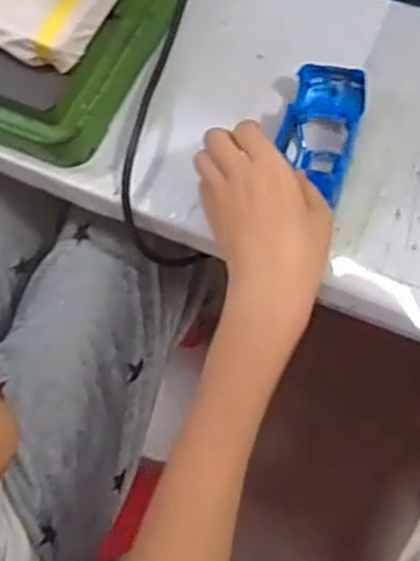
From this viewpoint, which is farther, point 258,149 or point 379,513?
point 379,513

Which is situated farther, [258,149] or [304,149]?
[304,149]

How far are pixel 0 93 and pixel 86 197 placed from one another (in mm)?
95

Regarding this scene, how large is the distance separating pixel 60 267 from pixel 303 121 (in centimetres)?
24.7

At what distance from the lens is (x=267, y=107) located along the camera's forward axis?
1.776ft

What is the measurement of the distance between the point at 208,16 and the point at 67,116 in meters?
0.145

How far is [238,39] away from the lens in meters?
0.567

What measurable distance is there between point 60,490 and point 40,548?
0.040 m

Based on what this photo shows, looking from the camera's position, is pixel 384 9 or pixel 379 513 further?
pixel 379 513

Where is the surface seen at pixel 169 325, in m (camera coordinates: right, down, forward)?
(-0.033, 0.036, 0.660)

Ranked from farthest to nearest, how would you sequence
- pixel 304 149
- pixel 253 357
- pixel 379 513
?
1. pixel 379 513
2. pixel 304 149
3. pixel 253 357

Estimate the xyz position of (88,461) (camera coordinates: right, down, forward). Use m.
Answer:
(-0.092, 0.139, 0.621)

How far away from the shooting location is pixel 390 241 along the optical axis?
0.500 metres

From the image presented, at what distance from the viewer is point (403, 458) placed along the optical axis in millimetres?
1160

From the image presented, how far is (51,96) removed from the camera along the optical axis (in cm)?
52.1

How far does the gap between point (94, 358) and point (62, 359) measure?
2.4cm

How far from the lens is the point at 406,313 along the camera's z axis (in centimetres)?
48.8

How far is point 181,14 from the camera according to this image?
0.566 metres

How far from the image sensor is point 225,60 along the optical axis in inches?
22.13

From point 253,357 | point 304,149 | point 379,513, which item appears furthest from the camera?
point 379,513

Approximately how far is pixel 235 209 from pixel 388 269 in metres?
0.132

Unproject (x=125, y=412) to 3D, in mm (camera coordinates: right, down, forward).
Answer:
(-66, 105, 640)

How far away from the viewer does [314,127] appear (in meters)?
0.531
